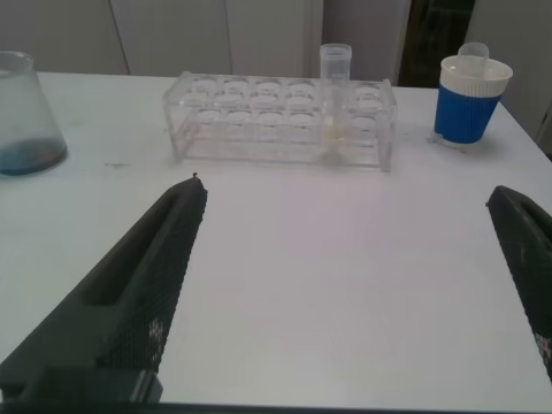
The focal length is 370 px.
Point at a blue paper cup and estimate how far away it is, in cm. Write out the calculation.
Location: (470, 93)
Edge pixels: (438, 98), (495, 105)
Size in the image = √((495 - 438)² + (105 - 98)²) = 57 px
Physical size ≈ 6.3 cm
Distance from the camera = focal length × physical size / size in the image = 370 × 6.3 / 57 = 40.9 cm
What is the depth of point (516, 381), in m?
0.24
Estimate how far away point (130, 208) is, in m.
0.35
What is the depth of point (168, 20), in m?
1.28
